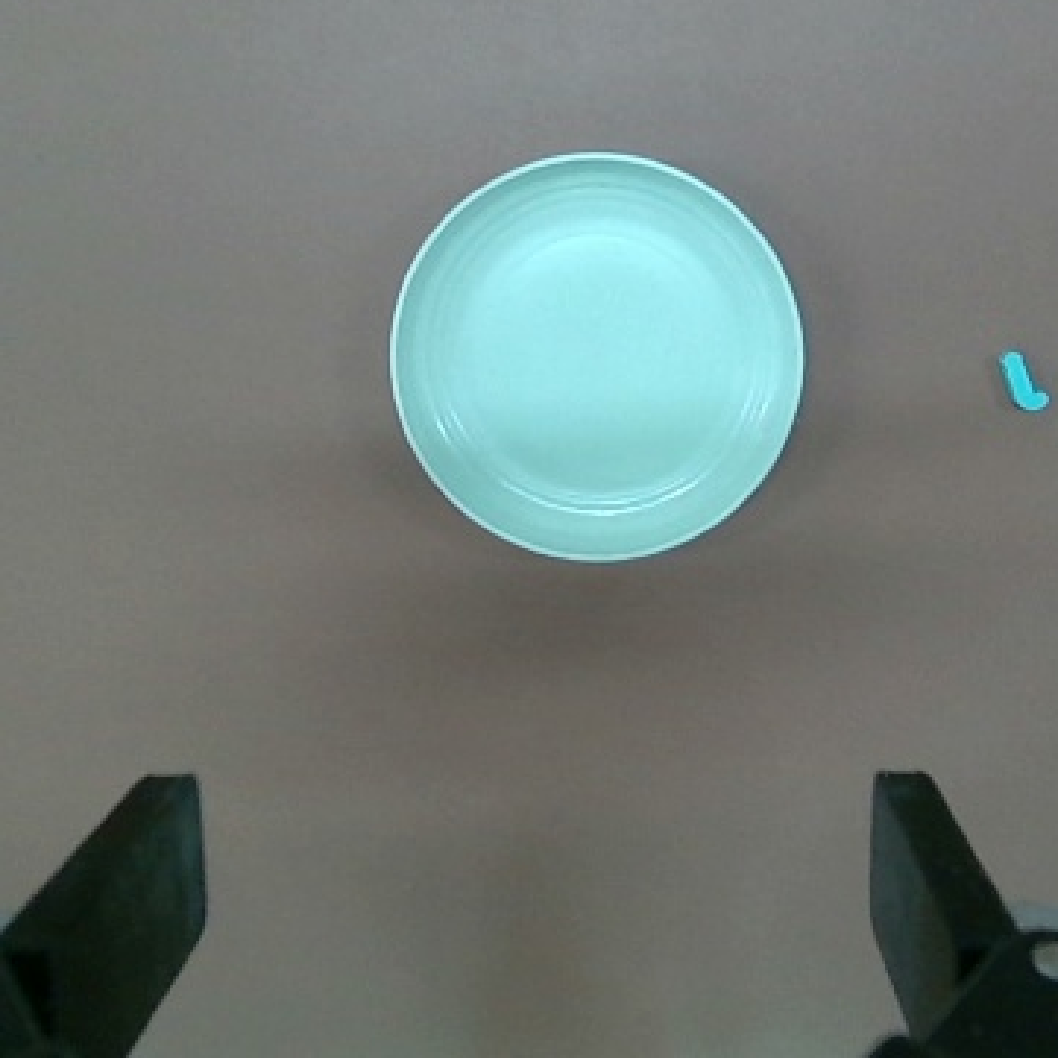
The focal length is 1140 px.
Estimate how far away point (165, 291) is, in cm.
56.6
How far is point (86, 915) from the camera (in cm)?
11.7
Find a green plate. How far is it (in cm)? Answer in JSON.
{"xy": [593, 341], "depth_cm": 56.4}
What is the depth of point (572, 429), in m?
0.570
